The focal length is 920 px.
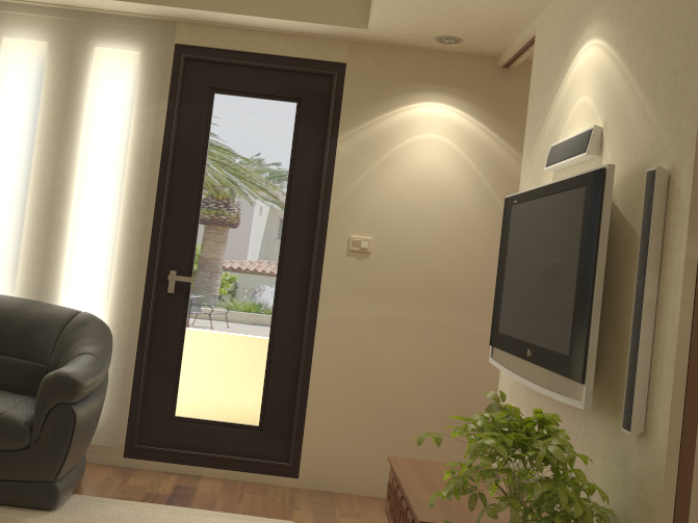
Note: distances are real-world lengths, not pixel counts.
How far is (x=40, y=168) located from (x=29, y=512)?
2008 millimetres

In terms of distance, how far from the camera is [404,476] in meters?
3.66

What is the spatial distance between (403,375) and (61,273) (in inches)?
80.7

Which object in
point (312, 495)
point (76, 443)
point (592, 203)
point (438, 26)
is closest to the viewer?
point (592, 203)

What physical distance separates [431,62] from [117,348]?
97.0 inches

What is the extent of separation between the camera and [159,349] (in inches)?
209

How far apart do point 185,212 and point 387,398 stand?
5.20 feet

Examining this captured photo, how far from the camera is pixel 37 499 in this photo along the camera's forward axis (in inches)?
166

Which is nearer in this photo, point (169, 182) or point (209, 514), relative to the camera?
point (209, 514)

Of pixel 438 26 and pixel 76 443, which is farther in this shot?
pixel 438 26

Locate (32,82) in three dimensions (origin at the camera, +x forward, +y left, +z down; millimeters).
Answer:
(5229, 1841, -1041)

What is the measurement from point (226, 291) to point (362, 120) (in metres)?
1.28

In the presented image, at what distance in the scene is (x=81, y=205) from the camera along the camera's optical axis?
5244 mm

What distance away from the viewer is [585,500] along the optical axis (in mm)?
2799

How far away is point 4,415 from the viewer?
4223 mm

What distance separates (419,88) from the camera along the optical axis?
17.6 ft

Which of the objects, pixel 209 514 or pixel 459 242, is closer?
pixel 209 514

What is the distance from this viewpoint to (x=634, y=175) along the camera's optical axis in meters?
2.97

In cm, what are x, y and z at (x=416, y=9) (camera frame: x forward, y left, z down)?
(459, -34, -126)

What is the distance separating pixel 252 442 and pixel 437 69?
242cm

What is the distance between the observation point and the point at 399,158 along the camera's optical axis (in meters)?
5.37

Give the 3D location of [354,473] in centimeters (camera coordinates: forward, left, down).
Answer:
(535, -3, 121)

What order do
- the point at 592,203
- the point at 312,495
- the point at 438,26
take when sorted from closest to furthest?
the point at 592,203 → the point at 438,26 → the point at 312,495
